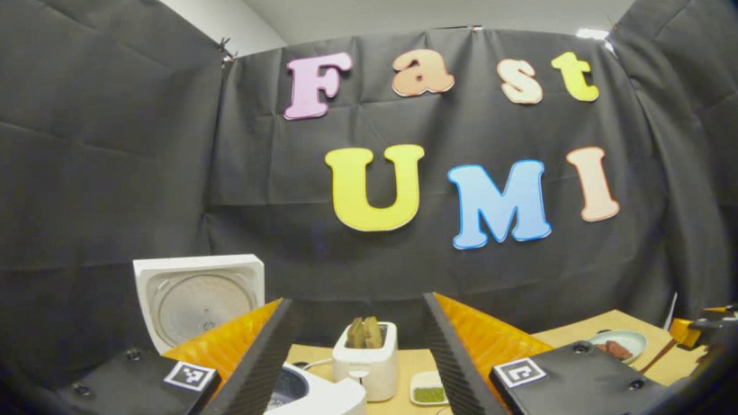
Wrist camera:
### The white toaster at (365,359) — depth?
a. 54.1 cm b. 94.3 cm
a. 54.1 cm

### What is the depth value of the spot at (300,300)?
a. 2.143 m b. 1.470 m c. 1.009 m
c. 1.009 m

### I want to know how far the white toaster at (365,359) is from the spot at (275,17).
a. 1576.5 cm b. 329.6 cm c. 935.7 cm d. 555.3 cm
b. 329.6 cm

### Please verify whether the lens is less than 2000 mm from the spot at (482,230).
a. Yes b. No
a. Yes

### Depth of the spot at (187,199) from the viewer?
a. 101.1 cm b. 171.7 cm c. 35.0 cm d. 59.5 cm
a. 101.1 cm

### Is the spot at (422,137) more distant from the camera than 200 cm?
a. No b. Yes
a. No

